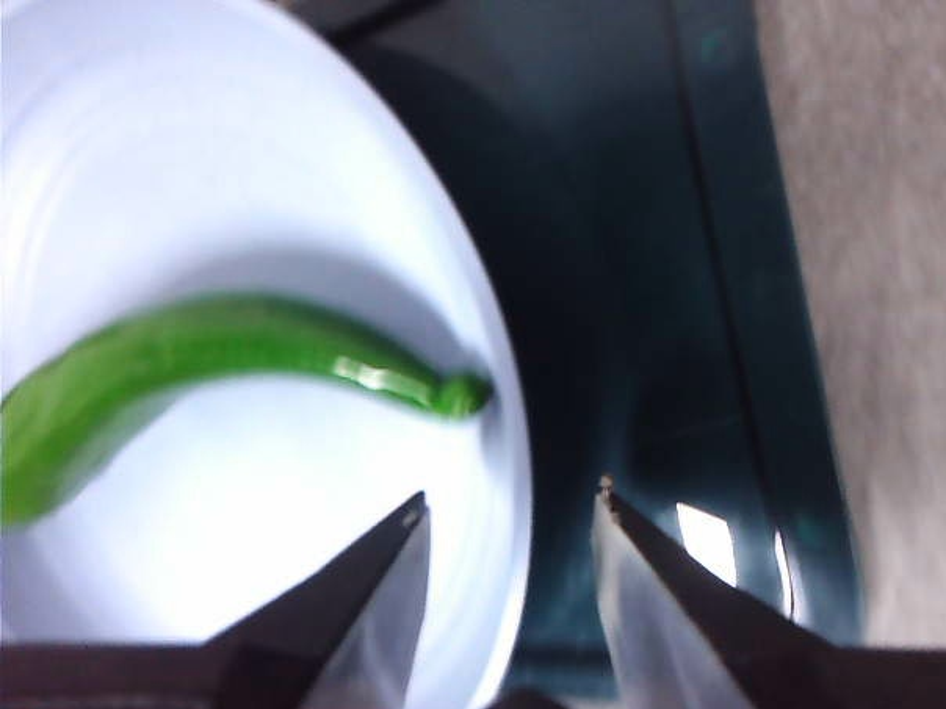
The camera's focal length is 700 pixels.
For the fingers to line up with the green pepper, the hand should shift 9.5 cm to the left.
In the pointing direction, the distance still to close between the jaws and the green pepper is 3.2 cm.
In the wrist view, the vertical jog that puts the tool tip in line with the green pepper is 1.0 cm up.
